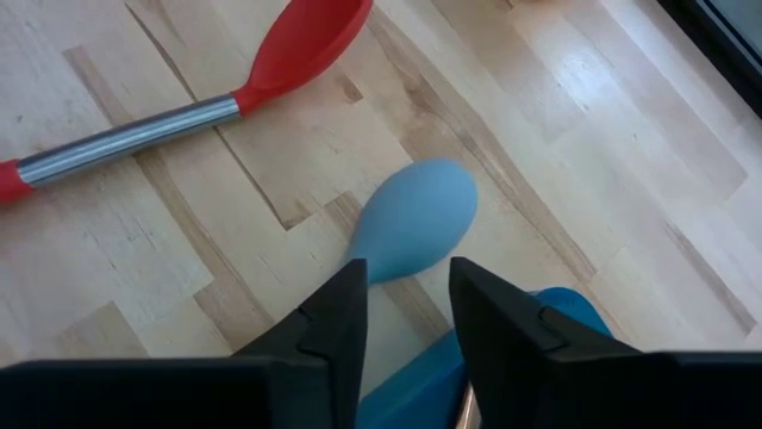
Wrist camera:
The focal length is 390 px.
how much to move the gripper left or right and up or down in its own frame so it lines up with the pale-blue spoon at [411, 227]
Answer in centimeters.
0.7 centimeters to the right; 2.9 centimeters down
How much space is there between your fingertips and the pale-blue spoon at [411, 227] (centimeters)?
11.1 centimeters
